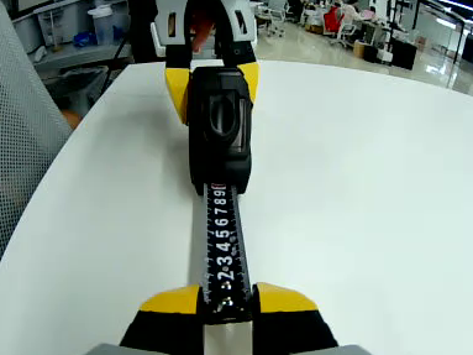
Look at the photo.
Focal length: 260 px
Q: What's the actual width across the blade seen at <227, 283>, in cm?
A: 2.0 centimeters.
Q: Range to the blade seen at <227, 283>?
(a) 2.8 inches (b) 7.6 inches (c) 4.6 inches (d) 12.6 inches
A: (c)
